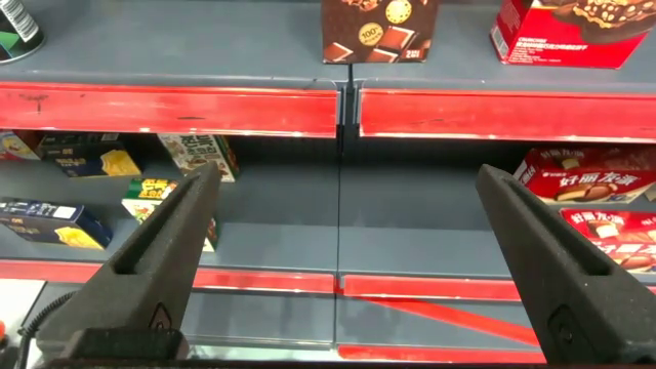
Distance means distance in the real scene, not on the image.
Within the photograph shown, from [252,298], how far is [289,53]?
2.648 ft

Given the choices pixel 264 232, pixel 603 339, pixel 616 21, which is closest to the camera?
pixel 603 339

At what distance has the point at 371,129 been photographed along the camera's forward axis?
29.6 centimetres

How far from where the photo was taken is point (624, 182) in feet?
2.100

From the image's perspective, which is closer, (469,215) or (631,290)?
(631,290)

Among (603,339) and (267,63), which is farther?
(267,63)

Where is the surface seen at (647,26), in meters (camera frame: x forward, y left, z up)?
(0.256, -0.248, 0.120)

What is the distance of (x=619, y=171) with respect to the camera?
2.015 ft

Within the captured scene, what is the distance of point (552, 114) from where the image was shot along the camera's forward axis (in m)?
0.285

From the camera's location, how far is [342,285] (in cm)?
63.2

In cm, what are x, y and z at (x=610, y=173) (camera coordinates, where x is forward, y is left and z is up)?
(61.9, -53.4, 1.7)

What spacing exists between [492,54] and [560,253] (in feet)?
0.908

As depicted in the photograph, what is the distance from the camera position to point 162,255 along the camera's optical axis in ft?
0.272

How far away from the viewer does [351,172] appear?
0.752 meters

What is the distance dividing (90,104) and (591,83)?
0.426 metres

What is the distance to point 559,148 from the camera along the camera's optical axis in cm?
63.8

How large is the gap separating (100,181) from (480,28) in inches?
30.17

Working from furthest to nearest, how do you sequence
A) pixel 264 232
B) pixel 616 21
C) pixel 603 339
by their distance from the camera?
pixel 264 232, pixel 616 21, pixel 603 339

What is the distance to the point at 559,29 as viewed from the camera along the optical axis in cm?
26.6

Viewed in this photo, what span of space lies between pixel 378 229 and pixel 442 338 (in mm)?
446

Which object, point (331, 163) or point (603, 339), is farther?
point (331, 163)

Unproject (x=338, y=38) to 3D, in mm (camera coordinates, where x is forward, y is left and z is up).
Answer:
(277, -12, 120)

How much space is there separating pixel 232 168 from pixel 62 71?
41.9cm
